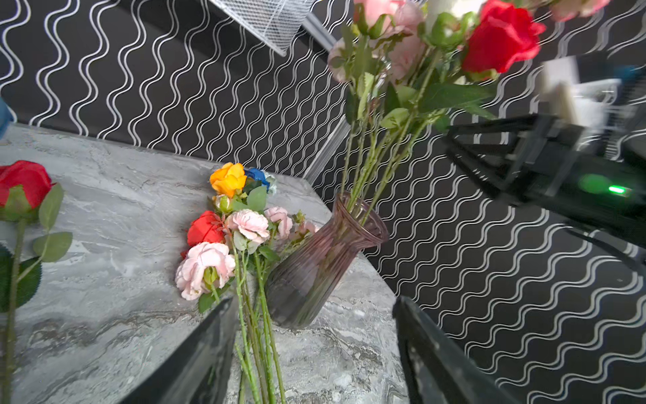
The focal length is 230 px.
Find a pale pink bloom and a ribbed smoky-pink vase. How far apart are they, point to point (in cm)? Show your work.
Pale pink bloom: pixel (245, 221), depth ≈ 35.3 cm
Ribbed smoky-pink vase: pixel (303, 279), depth ≈ 34.1 cm
Gap across the image ≈ 12.3 cm
Depth gap = 35.3 − 34.1 = 1.2 cm
Straight-line distance = √(gap across the image² + depth gap²) = √(12.3² + 1.2²) = 12.4 cm
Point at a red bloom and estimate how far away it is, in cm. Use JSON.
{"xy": [503, 41], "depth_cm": 18.7}
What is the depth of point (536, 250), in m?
0.508
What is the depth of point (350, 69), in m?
0.287
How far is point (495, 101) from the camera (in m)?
0.580
